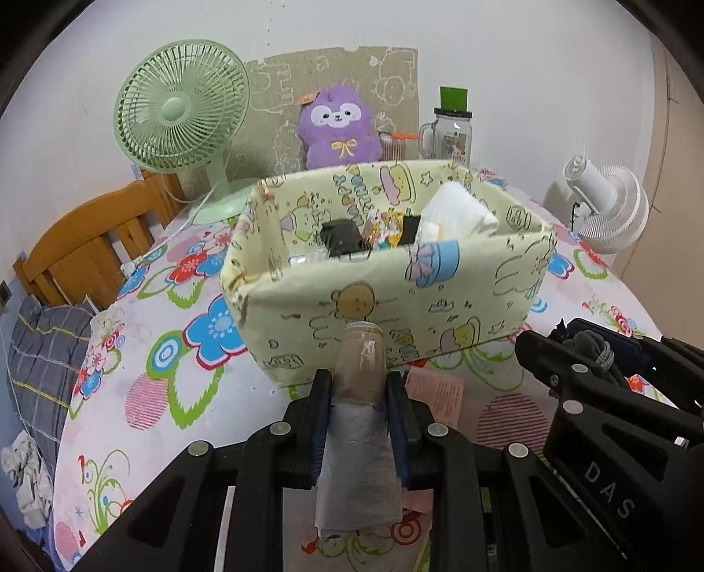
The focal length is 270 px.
**In this picture, how far from the camera is the pink packet at (435, 391)?**
around 16.7 cm

**how much further back is the green fan at (180, 114) compared to the fabric bin at (395, 307)**
around 10.0 cm

**Please tell me whether the point at (294, 355) or the point at (507, 133) is farther from the camera.**
the point at (507, 133)

**In terms of depth, which comes first from the camera: the point at (169, 271) or the point at (297, 201)?**
the point at (297, 201)

**I need to know which of the point at (259, 131) and the point at (266, 340) is farther from the camera.**
the point at (259, 131)

**Compute the depth of the point at (475, 188) in camera coordinates.**
around 20.1 cm

